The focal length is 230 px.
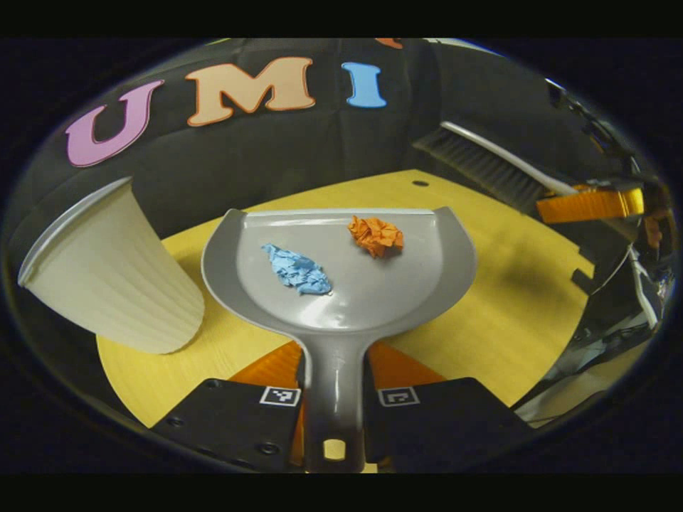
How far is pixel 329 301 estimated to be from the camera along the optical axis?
144mm

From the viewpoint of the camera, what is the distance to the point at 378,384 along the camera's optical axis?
0.08 m

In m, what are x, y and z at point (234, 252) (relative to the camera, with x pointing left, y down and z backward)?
(0.081, -0.004, -0.159)

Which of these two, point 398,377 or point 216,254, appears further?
point 216,254

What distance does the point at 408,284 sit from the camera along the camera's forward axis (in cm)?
14.6

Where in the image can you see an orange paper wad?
(376, 235)

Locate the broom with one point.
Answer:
(489,167)

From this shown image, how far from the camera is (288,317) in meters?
0.14

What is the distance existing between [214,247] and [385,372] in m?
0.14

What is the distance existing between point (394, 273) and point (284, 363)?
0.10 m

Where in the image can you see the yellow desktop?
[510, 313]

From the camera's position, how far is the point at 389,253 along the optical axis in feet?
0.53

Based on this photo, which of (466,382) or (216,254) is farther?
(216,254)

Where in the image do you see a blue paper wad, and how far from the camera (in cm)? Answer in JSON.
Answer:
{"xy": [298, 270], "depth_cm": 15.4}

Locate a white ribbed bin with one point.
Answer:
(112, 274)

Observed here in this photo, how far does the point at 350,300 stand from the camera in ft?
0.47

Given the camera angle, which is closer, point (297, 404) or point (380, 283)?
point (297, 404)

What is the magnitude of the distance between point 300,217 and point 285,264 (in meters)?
0.05

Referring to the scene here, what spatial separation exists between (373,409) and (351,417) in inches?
0.99

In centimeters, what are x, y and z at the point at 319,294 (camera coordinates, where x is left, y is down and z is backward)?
(1.4, 2.9, -14.8)

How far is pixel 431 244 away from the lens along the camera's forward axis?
0.523 ft

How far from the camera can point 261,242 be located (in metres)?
0.17

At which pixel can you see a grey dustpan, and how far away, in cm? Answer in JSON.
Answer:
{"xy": [382, 291], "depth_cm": 14.6}
